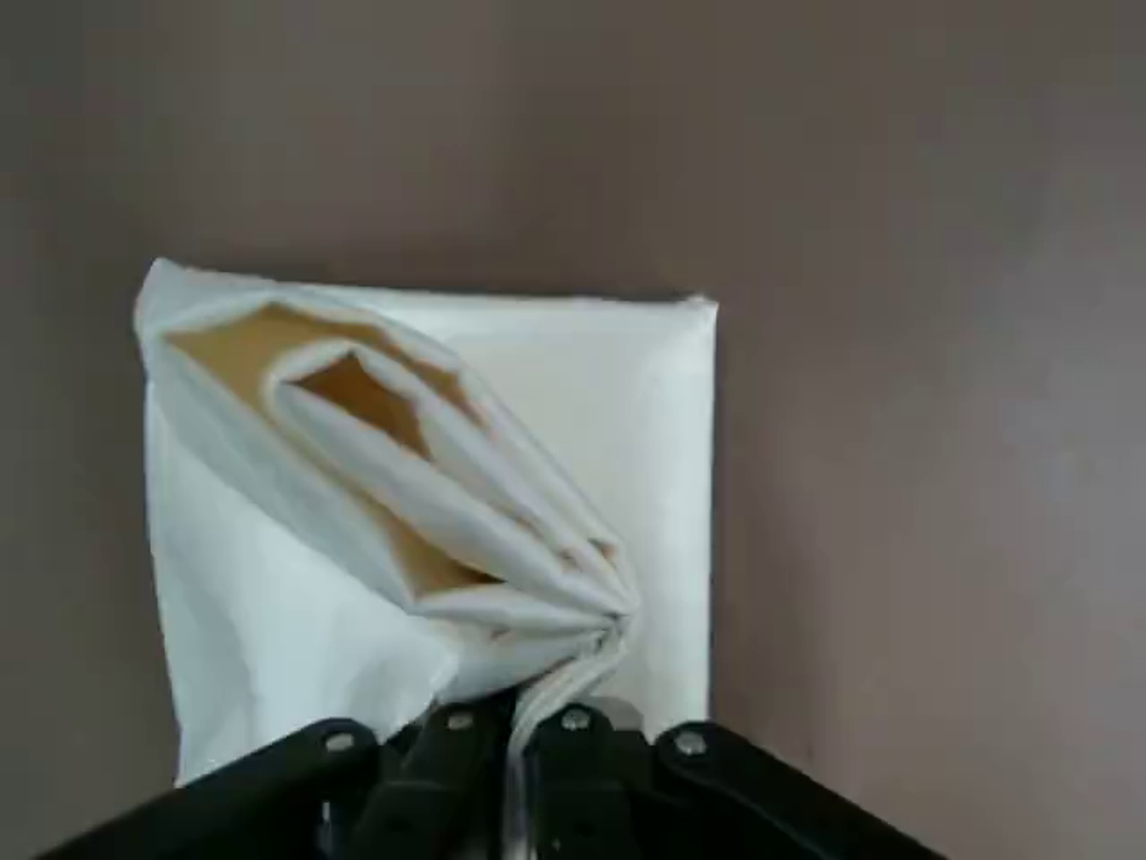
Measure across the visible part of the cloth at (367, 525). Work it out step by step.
Physical size ≈ 14.9 cm
Edge pixels: (150, 520), (708, 533)
Size in pixels = sqrt((708 - 150)^2 + (533 - 520)^2) = 558 px
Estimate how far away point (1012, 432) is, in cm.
20.8
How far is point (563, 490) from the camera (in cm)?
16.5
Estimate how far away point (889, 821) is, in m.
0.238
